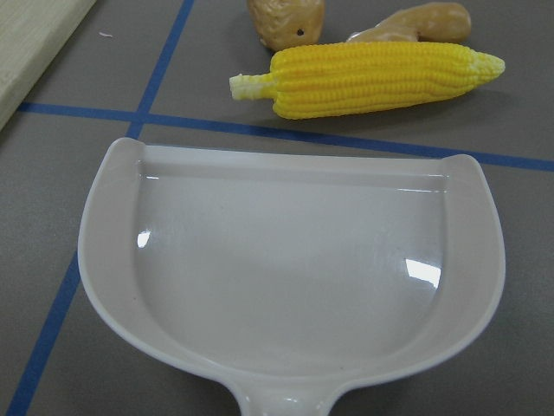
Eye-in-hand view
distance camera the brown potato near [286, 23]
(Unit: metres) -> ~0.31 metres
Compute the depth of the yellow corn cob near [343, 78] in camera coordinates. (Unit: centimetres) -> ~28 centimetres
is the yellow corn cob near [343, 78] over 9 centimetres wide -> no
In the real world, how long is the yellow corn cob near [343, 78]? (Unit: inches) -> ~8 inches
